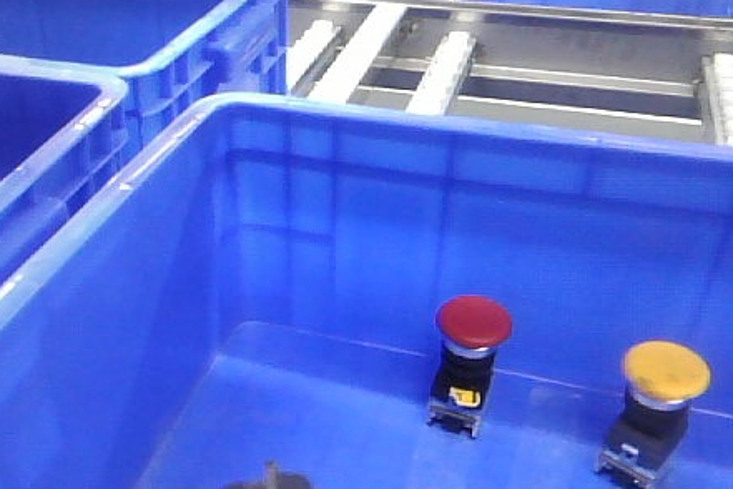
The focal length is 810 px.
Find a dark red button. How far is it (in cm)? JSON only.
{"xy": [472, 320], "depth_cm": 41.6}
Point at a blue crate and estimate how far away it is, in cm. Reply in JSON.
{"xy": [228, 318], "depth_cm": 51.6}
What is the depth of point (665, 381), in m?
0.374
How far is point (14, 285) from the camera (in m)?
0.318
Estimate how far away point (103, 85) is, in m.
0.464
